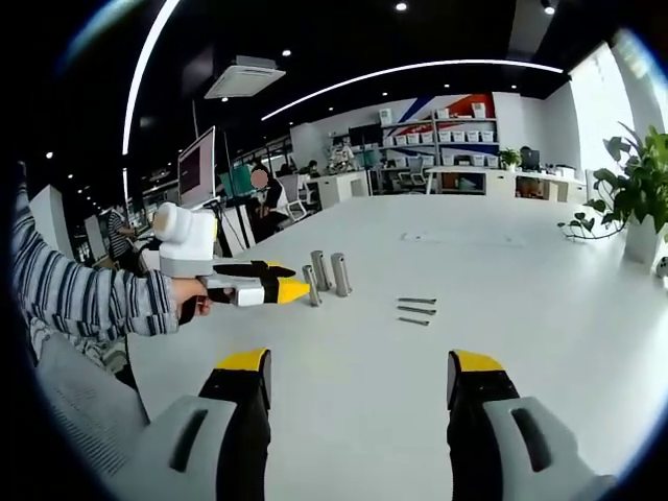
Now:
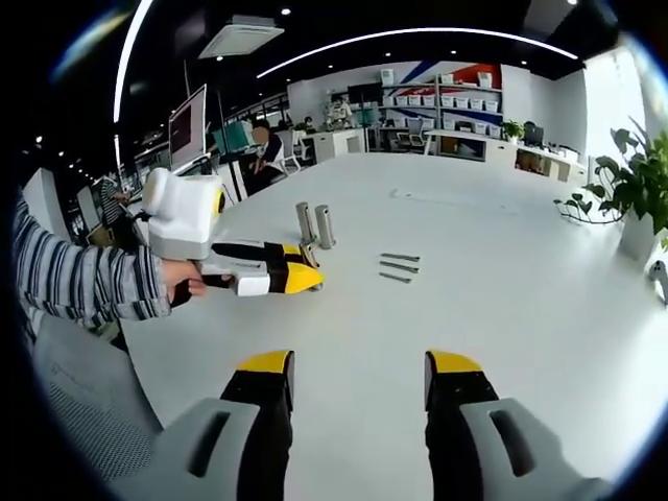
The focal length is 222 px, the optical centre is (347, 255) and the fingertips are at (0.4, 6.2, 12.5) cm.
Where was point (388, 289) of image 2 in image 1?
[407, 331]
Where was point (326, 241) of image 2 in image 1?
[342, 289]
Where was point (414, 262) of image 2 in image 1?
[431, 304]
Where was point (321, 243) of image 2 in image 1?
[338, 291]
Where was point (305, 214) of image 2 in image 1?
[320, 262]
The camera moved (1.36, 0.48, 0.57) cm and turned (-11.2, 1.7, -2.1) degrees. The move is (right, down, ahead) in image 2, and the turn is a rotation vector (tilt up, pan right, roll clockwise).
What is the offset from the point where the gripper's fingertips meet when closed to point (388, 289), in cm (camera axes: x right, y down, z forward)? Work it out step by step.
In image 1: (407, 331)
Lens distortion: small
Without the rotation = (407, 331) rotated by (11.2, -1.7, 2.1) degrees = (395, 287)
Parallax in x = 395 - 388 = 7 px, too small to triangulate
Depth ~ 24.9 cm
Right of the camera = (x - centre x) * depth / focal length = (388 - 347) * 24.9 / 222 = 4.6 cm
Down from the camera = (y - centre y) * depth / focal length = (289 - 255) * 24.9 / 222 = 3.8 cm
Offset = (right, down, depth) - fingertips = (4.6, 3.8, 24.9) - (0.4, 6.2, 12.5) = (4.2, -2.4, 12.4) cm
If I closed now, would that point be between the fingertips? no
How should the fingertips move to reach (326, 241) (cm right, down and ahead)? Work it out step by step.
In image 1: (342, 289)
Lens distortion: small
Without the rotation = (342, 289) rotated by (11.2, -1.7, 2.1) degrees = (335, 245)
Parallax in x = 335 - 326 = 9 px, too small to triangulate
Depth ~ 32.7 cm
Right of the camera = (x - centre x) * depth / focal length = (326 - 347) * 32.7 / 222 = -3.1 cm
Down from the camera = (y - centre y) * depth / focal length = (241 - 255) * 32.7 / 222 = -2.1 cm
Offset = (right, down, depth) - fingertips = (-3.1, -2.1, 32.7) - (0.4, 6.2, 12.5) = (-3.5, -8.3, 20.2) cm
If I closed now, would that point be between the fingertips? no
